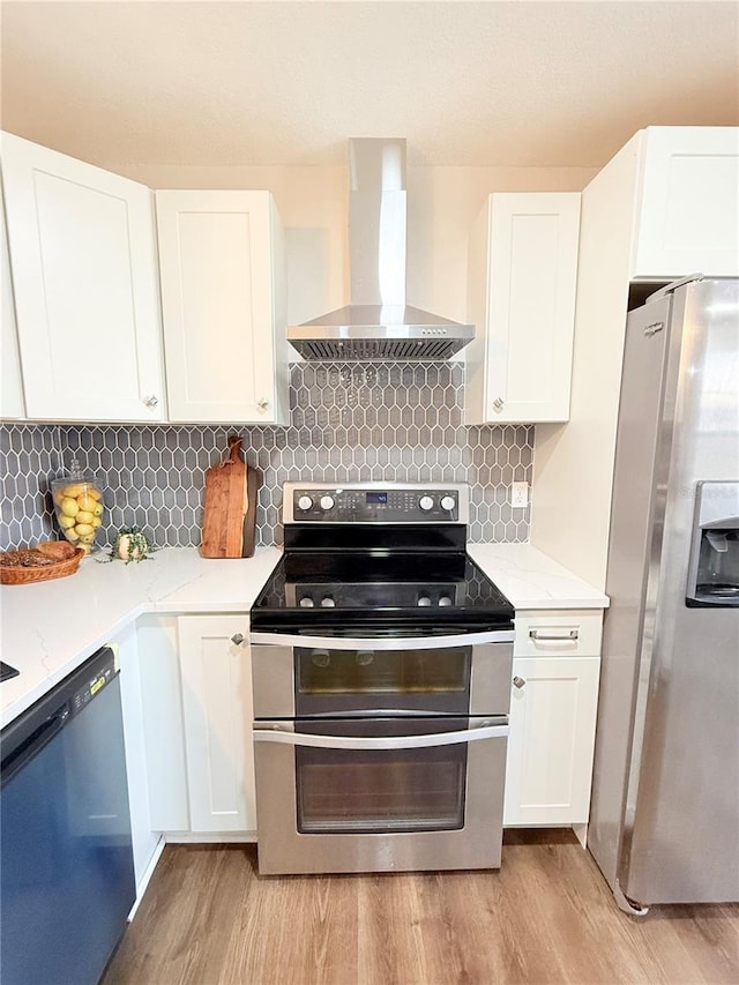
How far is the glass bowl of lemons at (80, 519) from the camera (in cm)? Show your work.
Edge pixels: (71, 474), (88, 554)
Physical size ≈ 32.0 cm
Size in pixels = √((88 − 71)² + (554 − 474)²) = 82 px
Focal length ≈ 450 px
Distance = focal length × physical size / size in pixels = 450 × 32.0 / 82 = 175.6 cm
